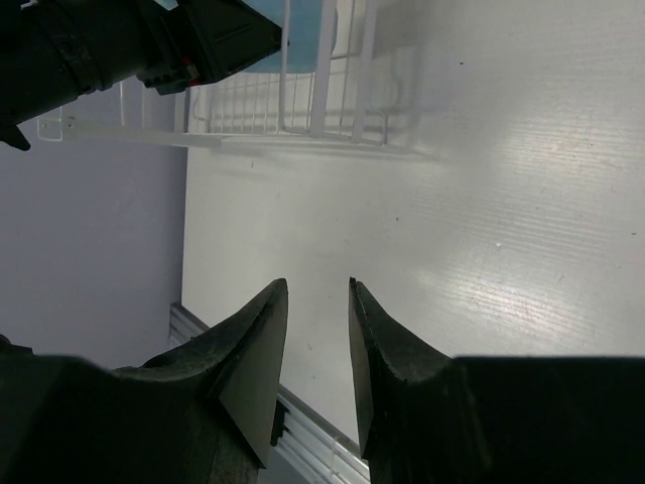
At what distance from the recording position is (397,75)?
1.331 feet

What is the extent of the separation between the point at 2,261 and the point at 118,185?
8.41 inches

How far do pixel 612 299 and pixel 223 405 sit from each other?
1.019ft

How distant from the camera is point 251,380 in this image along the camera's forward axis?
93mm

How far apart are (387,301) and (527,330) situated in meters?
0.15

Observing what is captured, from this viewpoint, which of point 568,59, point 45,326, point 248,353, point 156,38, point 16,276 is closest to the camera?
point 248,353

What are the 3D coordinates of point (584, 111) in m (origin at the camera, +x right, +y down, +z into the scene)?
(0.188, -0.095, 0.290)

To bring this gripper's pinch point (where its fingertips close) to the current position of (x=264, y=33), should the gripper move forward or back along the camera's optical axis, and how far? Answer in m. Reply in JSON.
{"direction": "forward", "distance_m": 0.156}

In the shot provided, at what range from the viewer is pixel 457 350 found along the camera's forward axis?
14.80 inches

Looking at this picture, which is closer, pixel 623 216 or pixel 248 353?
pixel 248 353

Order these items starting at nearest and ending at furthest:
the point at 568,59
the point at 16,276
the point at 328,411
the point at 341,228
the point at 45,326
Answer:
the point at 568,59 → the point at 341,228 → the point at 328,411 → the point at 16,276 → the point at 45,326

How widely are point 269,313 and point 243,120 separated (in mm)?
550

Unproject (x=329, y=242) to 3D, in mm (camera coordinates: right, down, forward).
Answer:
(-2, 3, 493)

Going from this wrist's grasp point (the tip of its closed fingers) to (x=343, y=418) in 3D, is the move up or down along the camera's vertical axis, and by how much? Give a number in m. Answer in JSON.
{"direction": "down", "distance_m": 0.206}

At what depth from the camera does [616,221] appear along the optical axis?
0.28 m

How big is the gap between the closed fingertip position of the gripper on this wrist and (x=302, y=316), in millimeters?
399

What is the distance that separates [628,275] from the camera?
10.89 inches

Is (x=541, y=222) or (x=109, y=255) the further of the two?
(x=109, y=255)

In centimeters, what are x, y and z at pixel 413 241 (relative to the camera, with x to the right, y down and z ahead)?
(8.5, 0.2, 40.4)

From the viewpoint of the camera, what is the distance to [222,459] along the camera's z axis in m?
0.07

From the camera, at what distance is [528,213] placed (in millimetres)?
322

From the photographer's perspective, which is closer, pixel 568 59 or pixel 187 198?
pixel 568 59

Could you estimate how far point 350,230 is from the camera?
18.34 inches

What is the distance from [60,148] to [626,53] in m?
0.75

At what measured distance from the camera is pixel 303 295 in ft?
1.75

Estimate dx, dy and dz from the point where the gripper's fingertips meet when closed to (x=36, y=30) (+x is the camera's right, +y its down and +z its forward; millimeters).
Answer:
(-167, -141, 80)

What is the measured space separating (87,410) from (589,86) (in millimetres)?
353
